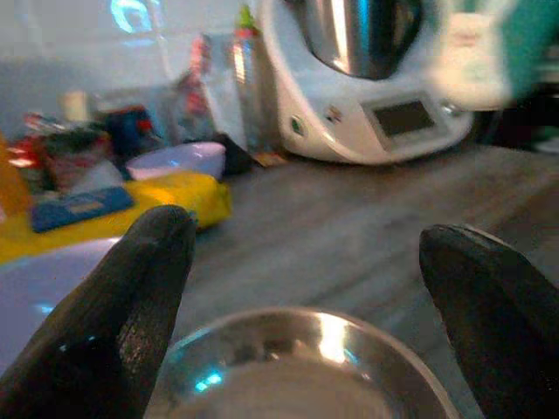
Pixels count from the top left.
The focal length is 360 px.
1. Let me know the depth of the spot at pixel (272, 20).
(1) 55.2 centimeters
(2) 106.4 centimeters
1
2. Next: the spot at pixel (6, 213) or the spot at pixel (256, 48), which is closer to the camera?
(1) the spot at pixel (6, 213)
(2) the spot at pixel (256, 48)
1
3. What's the distance from my viewpoint to the spot at pixel (93, 194)?
(1) 38.2 centimeters
(2) 87.5 centimeters
(3) 132.4 centimeters
(4) 57.8 centimeters
1
4. what is distance of the spot at pixel (334, 37) to the camera
(1) 29.2 centimeters
(2) 8.2 centimeters
(3) 55.1 centimeters
(4) 15.5 centimeters
3
5. Tell me the distance between the camera and the spot at pixel (9, 25).
(1) 53.1 centimeters
(2) 85.9 centimeters
1
6. camera to the spot at pixel (80, 296) distance pls
(1) 6.1 centimeters
(2) 12.0 centimeters
1
